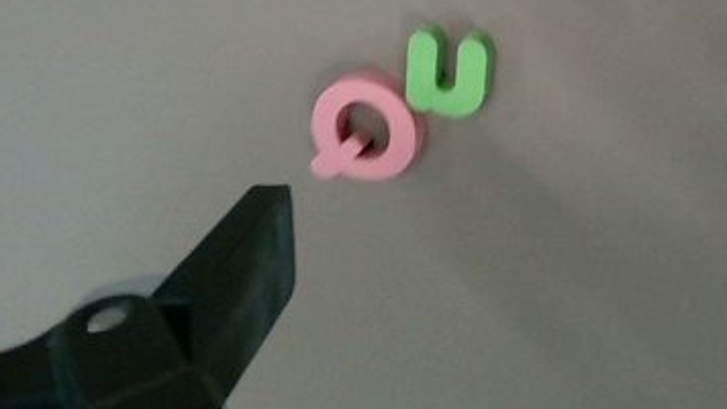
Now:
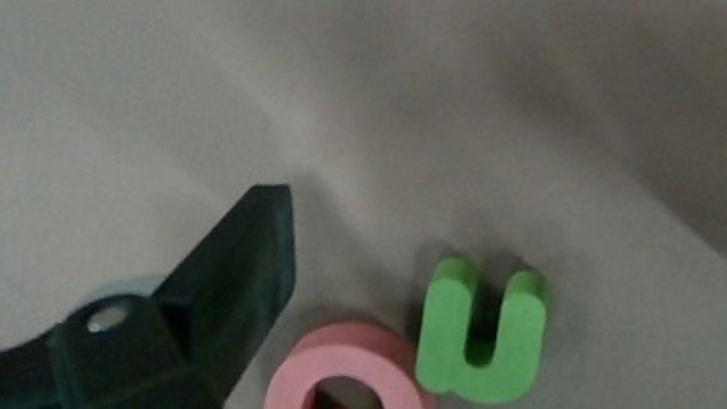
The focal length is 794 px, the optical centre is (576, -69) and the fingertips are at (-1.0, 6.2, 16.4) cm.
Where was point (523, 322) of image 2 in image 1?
[473, 62]
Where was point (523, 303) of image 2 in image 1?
[472, 47]
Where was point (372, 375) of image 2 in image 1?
[379, 100]
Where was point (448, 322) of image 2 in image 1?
[424, 63]
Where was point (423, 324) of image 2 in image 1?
[408, 65]
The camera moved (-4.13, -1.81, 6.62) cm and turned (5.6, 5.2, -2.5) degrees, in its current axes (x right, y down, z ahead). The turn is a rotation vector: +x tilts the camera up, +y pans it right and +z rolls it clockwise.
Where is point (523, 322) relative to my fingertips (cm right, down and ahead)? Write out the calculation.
Match in image 1: (473, 62)
Lens distortion: small
Corrected for the turn = (473, 62) rotated by (-5.6, -5.2, 2.5) degrees = (388, 140)
Parallax in y = 140 - 322 = -182 px
Pixels from centre = 140 - (-69) = 209 px
Depth = (focal length * move down - pixels from centre * move ahead) / parallax = (794 * (-1.81) - 209 * 6.62) / (-182) = (-1437.14 - 1383.58) / (-182) = -2820.72 / (-182) = 15.5 cm
Right of the camera = (x - centre x) * depth / focal length = (523 - 576) * 15.5 / 794 = -1.0 cm
Down from the camera = (y - centre y) * depth / focal length = (322 - (-69)) * 15.5 / 794 = 7.6 cm
Offset = (right, down, depth) - fingertips = (-1.0, 7.6, 15.5) - (-1.0, 6.2, 16.4) = (0.0, 1.4, -0.9) cm
Between the fingers? maybe
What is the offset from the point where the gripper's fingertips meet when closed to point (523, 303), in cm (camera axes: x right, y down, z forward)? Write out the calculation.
Match in image 1: (472, 47)
Lens distortion: small
Corrected for the turn = (472, 47) rotated by (-5.6, -5.2, 2.5) degrees = (388, 124)
Parallax in y = 124 - 303 = -179 px
Pixels from centre = 124 - (-69) = 193 px
Depth = (focal length * move down - pixels from centre * move ahead) / parallax = (794 * (-1.81) - 193 * 6.62) / (-179) = (-1437.14 - 1277.66) / (-179) = -2714.8 / (-179) = 15.2 cm
Right of the camera = (x - centre x) * depth / focal length = (523 - 576) * 15.2 / 794 = -1.0 cm
Down from the camera = (y - centre y) * depth / focal length = (303 - (-69)) * 15.2 / 794 = 7.1 cm
Offset = (right, down, depth) - fingertips = (-1.0, 7.1, 15.2) - (-1.0, 6.2, 16.4) = (0.0, 0.9, -1.2) cm
Between the fingers? yes
